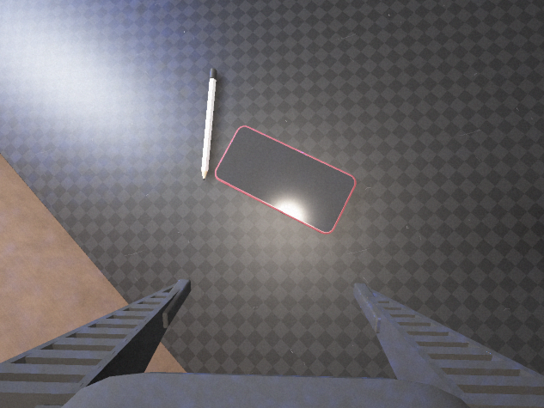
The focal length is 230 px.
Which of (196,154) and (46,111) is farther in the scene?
(46,111)

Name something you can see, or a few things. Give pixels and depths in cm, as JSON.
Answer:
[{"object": "pencil", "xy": [209, 122], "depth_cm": 25.3}, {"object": "phone", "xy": [285, 179], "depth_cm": 23.9}]

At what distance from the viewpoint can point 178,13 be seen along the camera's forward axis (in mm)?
280

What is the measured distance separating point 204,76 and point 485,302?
0.384 m

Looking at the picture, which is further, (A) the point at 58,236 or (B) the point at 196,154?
(A) the point at 58,236

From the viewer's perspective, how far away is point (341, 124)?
25.0 cm

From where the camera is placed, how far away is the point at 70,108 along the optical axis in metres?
0.276

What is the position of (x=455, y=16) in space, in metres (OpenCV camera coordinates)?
(0.207, -0.211, 0.254)

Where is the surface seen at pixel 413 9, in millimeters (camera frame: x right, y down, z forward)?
(162, -224, 259)

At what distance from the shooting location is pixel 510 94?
0.240 m

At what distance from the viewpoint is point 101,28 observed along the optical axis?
286 mm

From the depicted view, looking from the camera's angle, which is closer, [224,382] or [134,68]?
[224,382]

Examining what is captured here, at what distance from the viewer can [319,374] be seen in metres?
0.223

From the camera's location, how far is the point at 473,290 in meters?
0.222

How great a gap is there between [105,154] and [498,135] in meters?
0.435

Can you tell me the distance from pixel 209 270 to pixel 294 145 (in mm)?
164

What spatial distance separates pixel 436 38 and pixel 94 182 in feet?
1.386

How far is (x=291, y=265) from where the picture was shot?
0.776 feet
